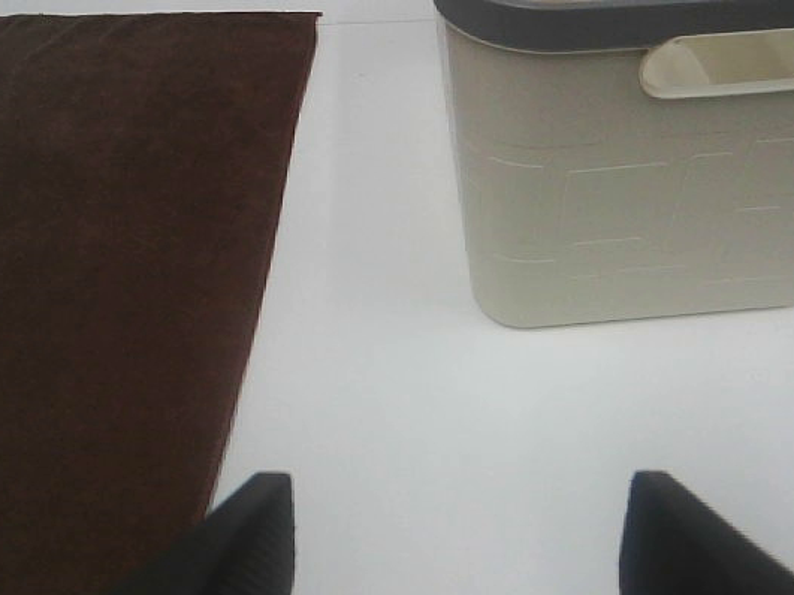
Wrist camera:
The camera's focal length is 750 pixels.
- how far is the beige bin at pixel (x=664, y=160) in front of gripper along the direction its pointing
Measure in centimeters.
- 23.3 cm from the fingertips.
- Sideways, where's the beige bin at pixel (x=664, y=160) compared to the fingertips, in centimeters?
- 9.6 cm right.
